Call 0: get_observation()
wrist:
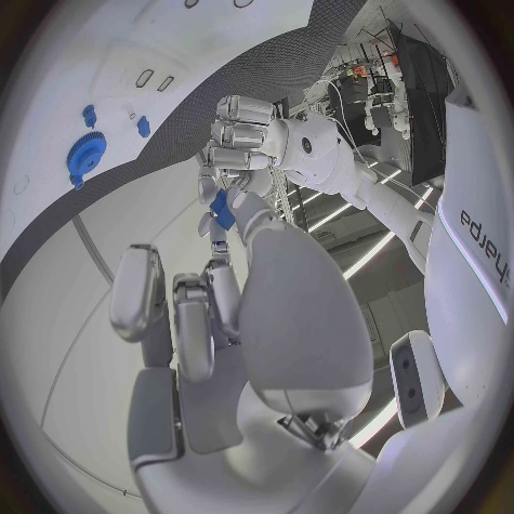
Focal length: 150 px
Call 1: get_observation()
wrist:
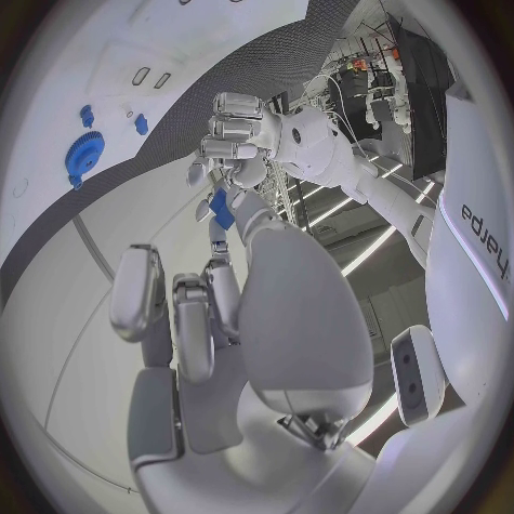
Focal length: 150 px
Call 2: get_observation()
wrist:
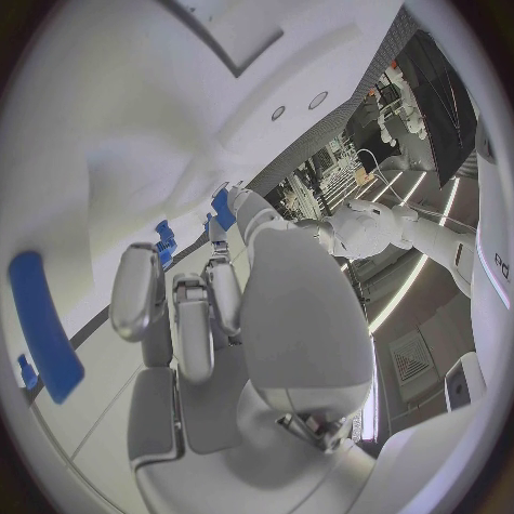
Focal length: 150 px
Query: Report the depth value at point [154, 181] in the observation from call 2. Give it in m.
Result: Point [154, 181] in the observation from call 2 sits about 0.072 m away.
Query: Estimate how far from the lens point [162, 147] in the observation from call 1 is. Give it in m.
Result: Approximately 0.325 m.
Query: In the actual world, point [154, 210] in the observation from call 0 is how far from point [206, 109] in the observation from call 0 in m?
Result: Roughly 0.903 m in a straight line.
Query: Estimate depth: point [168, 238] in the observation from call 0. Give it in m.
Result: It's about 1.009 m away.
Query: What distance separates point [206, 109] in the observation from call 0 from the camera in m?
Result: Maybe 0.269 m.
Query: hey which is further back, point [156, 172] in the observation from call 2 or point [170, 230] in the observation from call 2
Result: My answer is point [170, 230] in the observation from call 2.
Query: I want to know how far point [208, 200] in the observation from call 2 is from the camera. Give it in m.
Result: Maybe 0.161 m.
